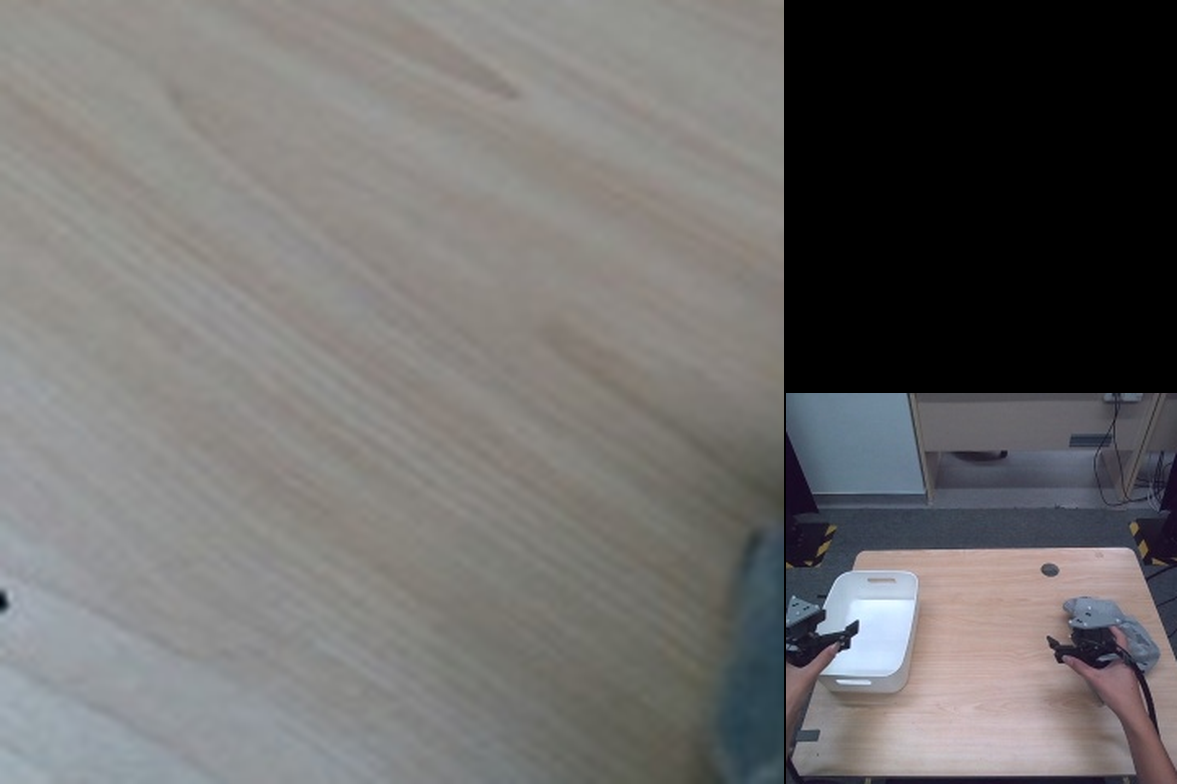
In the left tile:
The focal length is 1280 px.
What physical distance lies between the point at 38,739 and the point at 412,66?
0.538 feet

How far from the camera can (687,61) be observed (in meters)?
0.296

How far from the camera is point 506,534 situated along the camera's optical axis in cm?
21.6

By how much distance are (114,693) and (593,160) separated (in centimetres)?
15.1

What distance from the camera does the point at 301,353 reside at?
0.228 m

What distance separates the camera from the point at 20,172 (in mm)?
238

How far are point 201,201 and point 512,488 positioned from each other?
81mm

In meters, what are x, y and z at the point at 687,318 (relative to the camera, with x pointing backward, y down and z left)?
(-0.251, -0.014, -0.057)

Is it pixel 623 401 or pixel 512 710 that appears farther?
pixel 623 401

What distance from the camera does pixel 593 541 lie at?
0.717ft

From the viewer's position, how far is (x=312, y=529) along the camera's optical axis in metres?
0.209

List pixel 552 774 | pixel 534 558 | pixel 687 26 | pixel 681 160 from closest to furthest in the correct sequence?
pixel 552 774
pixel 534 558
pixel 681 160
pixel 687 26

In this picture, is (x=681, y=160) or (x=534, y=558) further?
(x=681, y=160)

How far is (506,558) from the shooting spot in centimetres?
21.3

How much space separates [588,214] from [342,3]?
76 millimetres

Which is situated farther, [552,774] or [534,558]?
[534,558]

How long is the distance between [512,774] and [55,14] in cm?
17.9

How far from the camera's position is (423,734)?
194 mm

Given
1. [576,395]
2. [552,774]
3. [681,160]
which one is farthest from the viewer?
[681,160]

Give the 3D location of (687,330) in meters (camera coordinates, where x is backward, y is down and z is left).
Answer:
(-0.250, -0.012, -0.056)

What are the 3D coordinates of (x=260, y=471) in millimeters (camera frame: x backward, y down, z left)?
(-213, 13, 22)

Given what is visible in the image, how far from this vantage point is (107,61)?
0.852 feet
